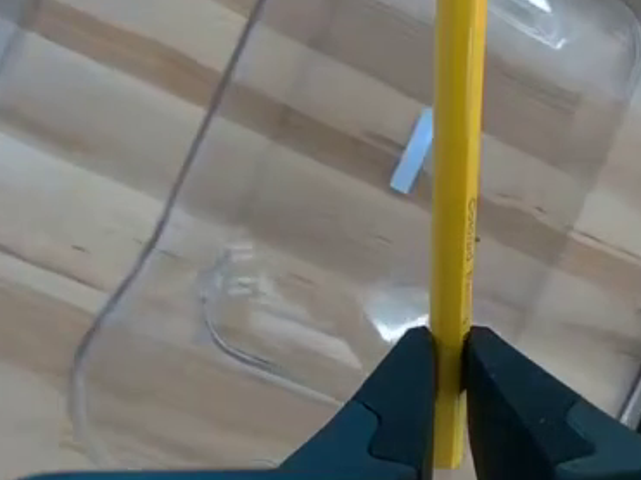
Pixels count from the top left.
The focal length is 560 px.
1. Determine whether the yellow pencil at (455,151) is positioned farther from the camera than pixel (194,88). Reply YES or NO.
NO
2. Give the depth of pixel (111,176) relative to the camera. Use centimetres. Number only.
25.9
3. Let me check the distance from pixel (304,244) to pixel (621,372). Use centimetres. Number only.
17.5
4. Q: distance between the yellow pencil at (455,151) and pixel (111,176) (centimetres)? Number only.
20.4
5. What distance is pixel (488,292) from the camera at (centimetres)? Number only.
26.7
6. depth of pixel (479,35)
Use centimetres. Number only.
8.5
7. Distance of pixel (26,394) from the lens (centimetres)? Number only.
26.4
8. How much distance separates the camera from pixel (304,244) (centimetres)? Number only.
26.3
